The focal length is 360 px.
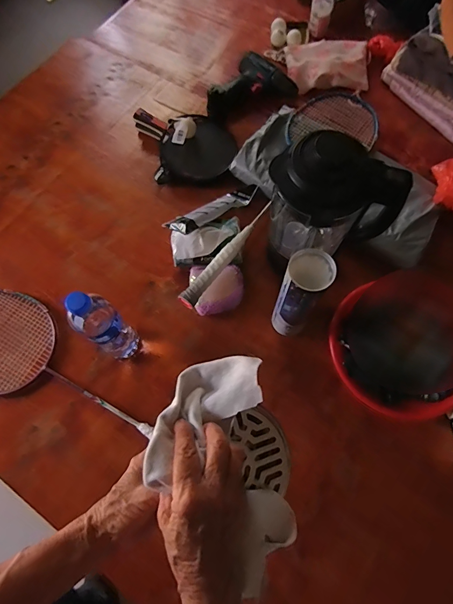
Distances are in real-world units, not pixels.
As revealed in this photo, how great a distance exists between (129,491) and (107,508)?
0.076ft

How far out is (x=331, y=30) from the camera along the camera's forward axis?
98.8cm

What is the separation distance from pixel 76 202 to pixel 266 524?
0.730 m

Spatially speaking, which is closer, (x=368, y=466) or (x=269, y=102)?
(x=368, y=466)

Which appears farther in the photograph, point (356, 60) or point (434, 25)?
point (356, 60)

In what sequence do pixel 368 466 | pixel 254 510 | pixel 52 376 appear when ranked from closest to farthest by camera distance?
pixel 254 510 < pixel 368 466 < pixel 52 376

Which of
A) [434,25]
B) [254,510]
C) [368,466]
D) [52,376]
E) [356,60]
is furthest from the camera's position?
[356,60]

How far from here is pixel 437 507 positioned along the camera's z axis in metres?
0.618

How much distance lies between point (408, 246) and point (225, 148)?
1.450 ft

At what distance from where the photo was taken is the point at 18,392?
2.190ft

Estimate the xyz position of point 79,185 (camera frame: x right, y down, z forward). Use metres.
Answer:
(-0.333, -0.264, 0.820)

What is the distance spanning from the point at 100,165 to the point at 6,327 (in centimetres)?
41.9

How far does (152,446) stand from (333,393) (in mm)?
407

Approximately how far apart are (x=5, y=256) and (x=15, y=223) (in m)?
0.078

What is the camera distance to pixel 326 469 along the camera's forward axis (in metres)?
0.608

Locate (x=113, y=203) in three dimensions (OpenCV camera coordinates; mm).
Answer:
(-250, -218, 803)

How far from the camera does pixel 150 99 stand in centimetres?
93.3

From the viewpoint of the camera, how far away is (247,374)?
0.377 metres

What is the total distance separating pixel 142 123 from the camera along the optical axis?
825 millimetres

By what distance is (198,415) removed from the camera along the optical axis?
366 millimetres

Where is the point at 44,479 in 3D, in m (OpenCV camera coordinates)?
(-0.311, 0.304, 0.620)

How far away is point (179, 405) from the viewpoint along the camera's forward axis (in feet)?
1.235

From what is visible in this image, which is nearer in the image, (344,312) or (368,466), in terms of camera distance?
(368,466)
